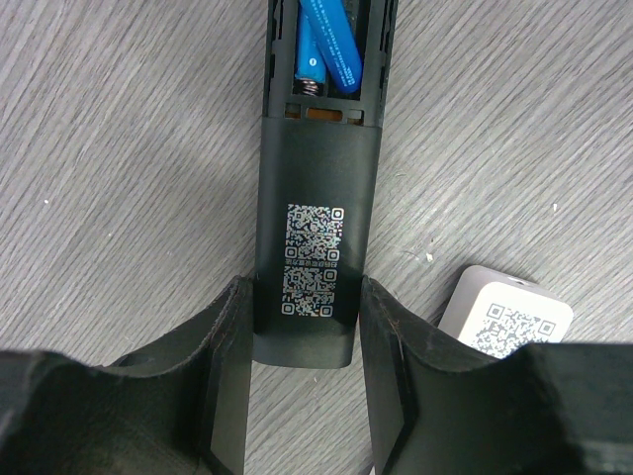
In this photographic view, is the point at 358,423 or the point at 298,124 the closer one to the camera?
the point at 298,124

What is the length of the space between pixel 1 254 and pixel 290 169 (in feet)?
0.39

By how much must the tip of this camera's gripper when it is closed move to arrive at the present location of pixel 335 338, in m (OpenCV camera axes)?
(0.010, 0.018, -0.009)

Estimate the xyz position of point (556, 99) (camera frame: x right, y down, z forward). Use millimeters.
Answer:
(83, -49, 133)

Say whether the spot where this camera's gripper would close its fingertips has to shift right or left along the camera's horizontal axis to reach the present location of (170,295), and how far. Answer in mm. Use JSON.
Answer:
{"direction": "left", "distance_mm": 55}

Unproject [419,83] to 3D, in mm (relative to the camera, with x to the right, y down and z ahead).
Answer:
(35, -53, 132)

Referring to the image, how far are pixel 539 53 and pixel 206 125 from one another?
0.12 metres

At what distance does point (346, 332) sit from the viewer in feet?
0.46

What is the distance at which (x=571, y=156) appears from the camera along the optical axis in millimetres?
138

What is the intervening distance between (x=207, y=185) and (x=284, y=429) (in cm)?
11.0

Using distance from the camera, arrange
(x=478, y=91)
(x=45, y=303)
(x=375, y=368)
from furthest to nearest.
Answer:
(x=45, y=303) → (x=478, y=91) → (x=375, y=368)

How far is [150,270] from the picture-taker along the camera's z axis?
150 mm

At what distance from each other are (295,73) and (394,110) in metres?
0.04

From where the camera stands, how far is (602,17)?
126 mm

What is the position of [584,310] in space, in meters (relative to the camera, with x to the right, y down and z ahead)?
(0.107, 0.028, 0.154)

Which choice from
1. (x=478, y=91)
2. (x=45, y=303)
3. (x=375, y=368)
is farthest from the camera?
(x=45, y=303)

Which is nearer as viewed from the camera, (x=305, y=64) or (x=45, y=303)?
(x=305, y=64)

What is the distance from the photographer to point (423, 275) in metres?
0.15

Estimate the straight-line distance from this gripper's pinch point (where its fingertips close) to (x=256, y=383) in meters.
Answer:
0.05

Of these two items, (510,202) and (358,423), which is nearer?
(510,202)

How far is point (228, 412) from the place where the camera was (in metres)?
0.10

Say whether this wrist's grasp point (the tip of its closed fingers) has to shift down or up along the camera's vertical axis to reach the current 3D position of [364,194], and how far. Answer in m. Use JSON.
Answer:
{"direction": "up", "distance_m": 0.033}

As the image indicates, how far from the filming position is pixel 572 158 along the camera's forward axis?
0.14m

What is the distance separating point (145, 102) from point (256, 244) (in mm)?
63

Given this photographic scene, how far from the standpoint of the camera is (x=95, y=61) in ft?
0.43

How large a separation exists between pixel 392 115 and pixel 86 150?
0.360 feet

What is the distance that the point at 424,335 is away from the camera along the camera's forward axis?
8.8 centimetres
